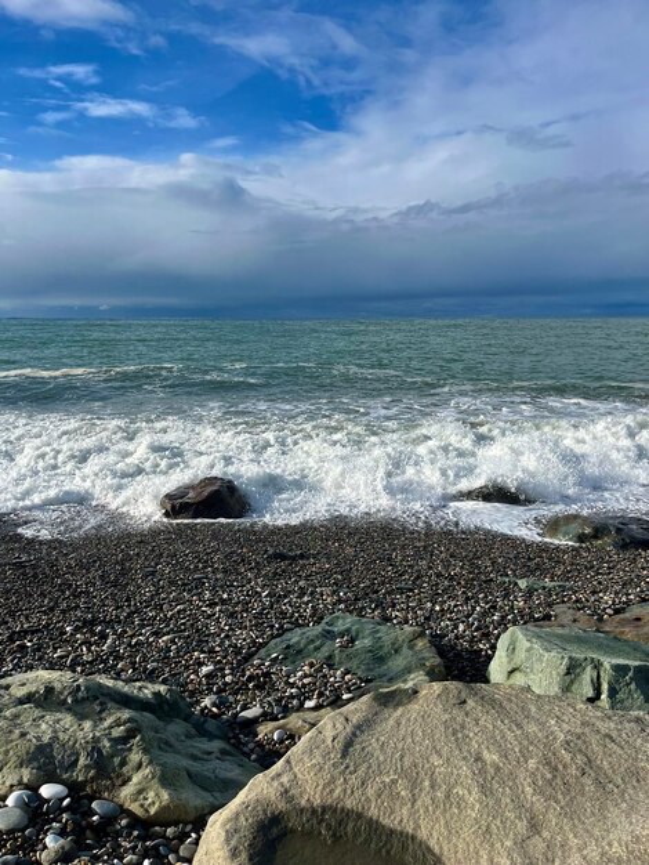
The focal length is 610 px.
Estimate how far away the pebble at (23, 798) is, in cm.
380.1
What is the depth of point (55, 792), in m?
3.883
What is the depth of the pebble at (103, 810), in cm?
385.0
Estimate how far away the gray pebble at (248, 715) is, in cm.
562.5
